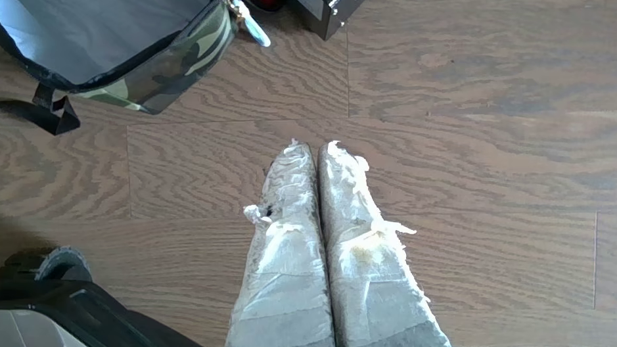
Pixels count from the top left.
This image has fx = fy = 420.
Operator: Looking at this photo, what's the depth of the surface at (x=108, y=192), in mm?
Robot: The depth is 560 mm.
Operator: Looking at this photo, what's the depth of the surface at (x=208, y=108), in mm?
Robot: The depth is 555 mm.
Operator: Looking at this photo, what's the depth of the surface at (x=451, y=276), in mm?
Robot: The depth is 569 mm.
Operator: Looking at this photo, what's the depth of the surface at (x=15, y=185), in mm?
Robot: The depth is 558 mm.
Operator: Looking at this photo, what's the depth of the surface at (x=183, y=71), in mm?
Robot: The depth is 464 mm.
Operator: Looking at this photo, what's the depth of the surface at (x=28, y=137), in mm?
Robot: The depth is 555 mm.
